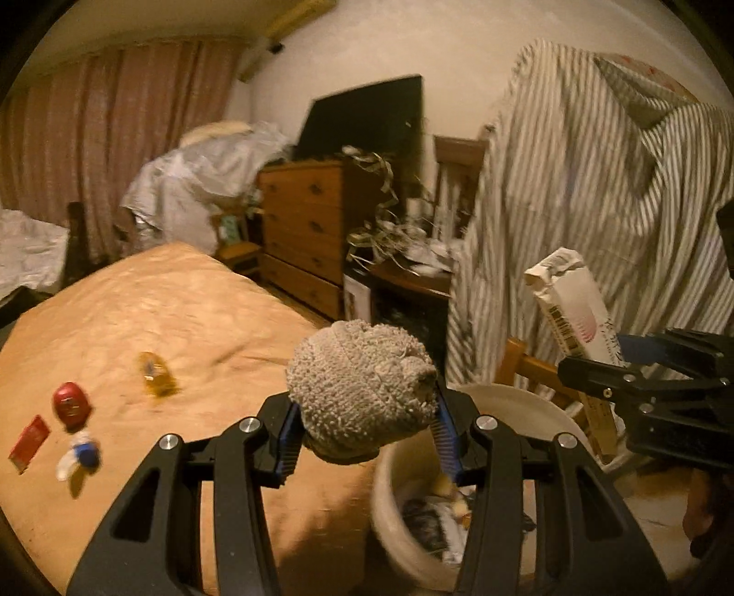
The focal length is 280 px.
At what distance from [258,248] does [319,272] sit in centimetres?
68.4

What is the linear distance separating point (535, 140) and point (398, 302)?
0.770m

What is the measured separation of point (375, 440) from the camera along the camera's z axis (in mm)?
86

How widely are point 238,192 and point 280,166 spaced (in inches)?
21.22

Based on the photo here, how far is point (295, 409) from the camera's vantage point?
90 millimetres

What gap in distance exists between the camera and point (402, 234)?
3.851 feet

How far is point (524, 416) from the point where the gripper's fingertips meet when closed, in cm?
31.2

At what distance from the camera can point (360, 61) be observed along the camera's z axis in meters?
1.272

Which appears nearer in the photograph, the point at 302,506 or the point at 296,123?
the point at 302,506

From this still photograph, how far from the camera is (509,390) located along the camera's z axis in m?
0.334

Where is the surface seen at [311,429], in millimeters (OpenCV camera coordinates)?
(-20, 43, 88)

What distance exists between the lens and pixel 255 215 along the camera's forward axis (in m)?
1.827

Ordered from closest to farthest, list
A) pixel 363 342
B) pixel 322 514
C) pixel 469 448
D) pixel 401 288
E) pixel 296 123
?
pixel 469 448 < pixel 363 342 < pixel 322 514 < pixel 401 288 < pixel 296 123

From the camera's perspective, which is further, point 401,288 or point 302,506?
point 401,288

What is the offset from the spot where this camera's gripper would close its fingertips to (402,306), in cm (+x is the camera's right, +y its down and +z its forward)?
(12.7, -1.9, 95.4)

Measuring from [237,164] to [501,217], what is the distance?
73.61 inches

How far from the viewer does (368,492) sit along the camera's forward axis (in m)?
0.256

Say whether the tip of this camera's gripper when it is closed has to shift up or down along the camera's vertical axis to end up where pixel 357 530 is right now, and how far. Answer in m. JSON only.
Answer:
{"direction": "down", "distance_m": 0.223}

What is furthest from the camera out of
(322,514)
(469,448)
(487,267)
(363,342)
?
(487,267)

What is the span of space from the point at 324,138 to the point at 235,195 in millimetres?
780

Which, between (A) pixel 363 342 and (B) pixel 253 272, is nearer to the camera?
(A) pixel 363 342

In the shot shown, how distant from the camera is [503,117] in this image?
63.1 cm

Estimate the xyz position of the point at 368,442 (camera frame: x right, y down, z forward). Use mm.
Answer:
(-1, 47, 86)

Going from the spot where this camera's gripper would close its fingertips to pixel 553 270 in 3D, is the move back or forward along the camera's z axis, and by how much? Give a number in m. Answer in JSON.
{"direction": "forward", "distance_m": 0.026}

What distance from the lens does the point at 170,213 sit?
4.921ft

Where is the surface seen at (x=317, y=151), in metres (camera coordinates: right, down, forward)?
(-0.315, -0.909, 1.496)

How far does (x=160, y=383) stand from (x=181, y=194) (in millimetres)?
1763
